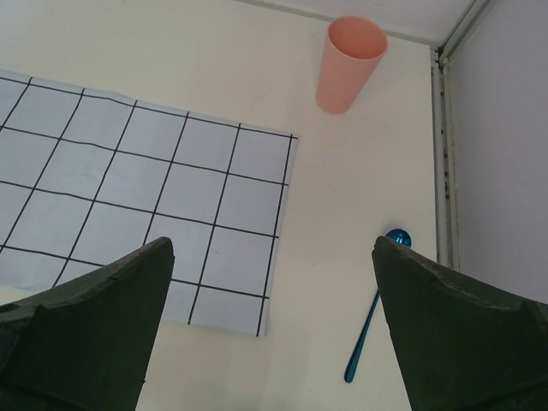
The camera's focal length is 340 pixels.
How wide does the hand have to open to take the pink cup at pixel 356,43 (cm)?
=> Approx. 7.5 cm
